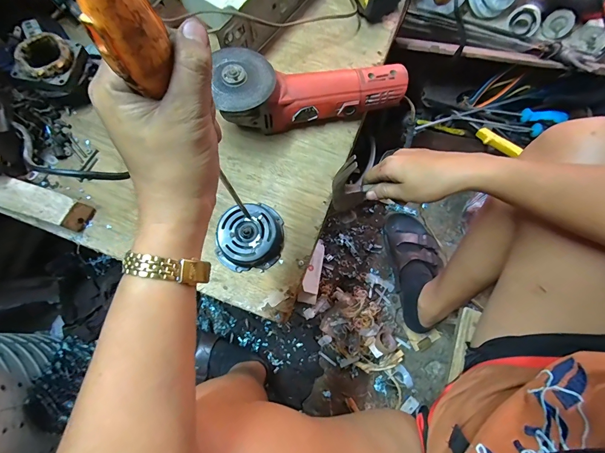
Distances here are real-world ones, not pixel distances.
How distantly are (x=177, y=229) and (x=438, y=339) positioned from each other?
0.688 metres

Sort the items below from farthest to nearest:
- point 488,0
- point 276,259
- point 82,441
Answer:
point 488,0 > point 276,259 > point 82,441

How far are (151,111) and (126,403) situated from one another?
147 millimetres

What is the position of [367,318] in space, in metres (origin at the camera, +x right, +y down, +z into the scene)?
(0.137, 0.193, 0.673)

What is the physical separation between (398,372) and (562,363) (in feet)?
1.523

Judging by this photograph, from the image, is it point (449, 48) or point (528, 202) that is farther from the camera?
point (449, 48)

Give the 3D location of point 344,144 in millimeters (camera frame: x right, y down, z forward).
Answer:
(61, -121, 468)

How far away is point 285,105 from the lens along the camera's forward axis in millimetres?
421

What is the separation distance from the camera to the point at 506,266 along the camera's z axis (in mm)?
451

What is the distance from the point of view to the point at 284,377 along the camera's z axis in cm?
65.4

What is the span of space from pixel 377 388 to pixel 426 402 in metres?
0.107

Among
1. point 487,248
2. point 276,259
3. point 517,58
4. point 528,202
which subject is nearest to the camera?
point 528,202

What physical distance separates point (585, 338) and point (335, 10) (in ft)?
1.934

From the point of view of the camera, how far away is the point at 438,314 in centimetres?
59.6

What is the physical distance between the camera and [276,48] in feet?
1.661

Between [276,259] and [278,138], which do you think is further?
[278,138]

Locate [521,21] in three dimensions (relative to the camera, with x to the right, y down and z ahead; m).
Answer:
(0.444, -0.416, 0.647)

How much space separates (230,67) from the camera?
1.288 feet

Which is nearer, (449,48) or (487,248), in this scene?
(487,248)

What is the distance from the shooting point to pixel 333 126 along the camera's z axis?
47.5 centimetres

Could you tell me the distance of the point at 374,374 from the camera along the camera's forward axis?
2.216 ft

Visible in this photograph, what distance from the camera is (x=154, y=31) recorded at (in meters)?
0.144

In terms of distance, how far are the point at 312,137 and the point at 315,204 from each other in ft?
0.341
